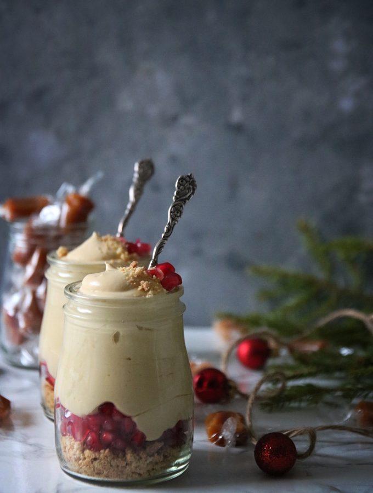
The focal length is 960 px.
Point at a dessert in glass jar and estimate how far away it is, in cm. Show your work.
Location: (124, 378)
Edge pixels: (122, 482), (127, 267)
Span in the image = √((127 − 122)² + (482 − 267)²) = 215 px
Physical span ≈ 10.7 cm
Depth = focal length × physical span / span in the image = 960 × 10.7 / 215 = 47.8 cm
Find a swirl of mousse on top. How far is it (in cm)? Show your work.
Location: (122, 282)
Edge pixels: (82, 282), (160, 282)
Span in the image = 160 − 82 = 78 px
Physical span ≈ 3.9 cm
Depth = focal length × physical span / span in the image = 960 × 3.9 / 78 = 48.0 cm
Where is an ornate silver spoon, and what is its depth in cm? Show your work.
Location: (175, 211)
Edge pixels: (151, 268), (190, 173)
Span in the image = √((190 − 151)² + (268 − 173)²) = 103 px
Physical span ≈ 5.5 cm
Depth = focal length × physical span / span in the image = 960 × 5.5 / 103 = 51.3 cm
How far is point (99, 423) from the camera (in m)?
0.472
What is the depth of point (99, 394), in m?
0.471
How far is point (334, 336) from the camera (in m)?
0.742
